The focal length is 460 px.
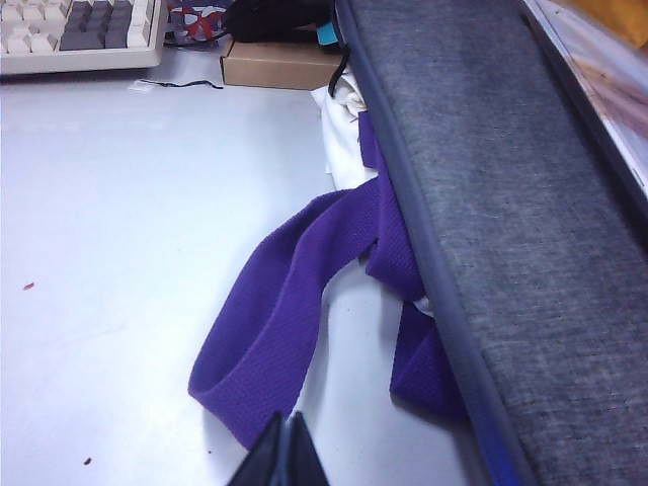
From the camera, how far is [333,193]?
0.28 meters

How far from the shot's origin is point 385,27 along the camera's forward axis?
31.4 cm

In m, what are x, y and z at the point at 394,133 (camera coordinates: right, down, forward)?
(0.034, -0.057, 0.243)

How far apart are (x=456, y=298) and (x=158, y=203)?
0.760 feet

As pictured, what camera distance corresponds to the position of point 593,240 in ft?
0.63

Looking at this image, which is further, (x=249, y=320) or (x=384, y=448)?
(x=249, y=320)

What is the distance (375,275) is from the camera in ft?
0.77

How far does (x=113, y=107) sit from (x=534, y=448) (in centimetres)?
42.2

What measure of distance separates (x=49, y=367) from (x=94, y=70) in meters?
0.35

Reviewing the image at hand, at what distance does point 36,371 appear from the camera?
0.23m

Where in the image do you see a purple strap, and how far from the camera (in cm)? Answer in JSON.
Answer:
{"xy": [294, 303], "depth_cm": 21.9}

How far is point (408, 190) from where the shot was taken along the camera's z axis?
0.22 m

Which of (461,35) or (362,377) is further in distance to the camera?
(461,35)

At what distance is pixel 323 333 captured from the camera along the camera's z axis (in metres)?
0.26

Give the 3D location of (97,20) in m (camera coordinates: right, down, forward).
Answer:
(-0.222, -0.212, 0.443)

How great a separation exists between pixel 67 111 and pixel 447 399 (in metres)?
0.39

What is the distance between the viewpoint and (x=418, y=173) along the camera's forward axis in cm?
21.9

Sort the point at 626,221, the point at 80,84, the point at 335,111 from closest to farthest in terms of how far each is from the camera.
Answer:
the point at 626,221 → the point at 335,111 → the point at 80,84
